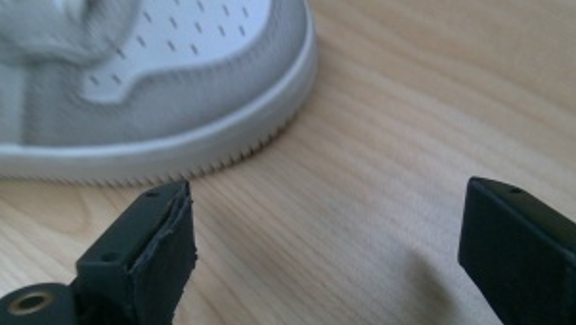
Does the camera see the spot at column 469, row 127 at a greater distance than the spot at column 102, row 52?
Yes.

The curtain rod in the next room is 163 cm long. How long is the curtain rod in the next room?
163 cm

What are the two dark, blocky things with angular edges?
They look like the fingers of the gripper.

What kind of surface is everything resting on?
A light wood-grain surface

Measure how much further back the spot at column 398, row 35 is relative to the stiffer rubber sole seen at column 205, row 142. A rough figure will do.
0.04m.

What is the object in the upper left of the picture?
It is a shoe, with its rounded end pointing to the right.

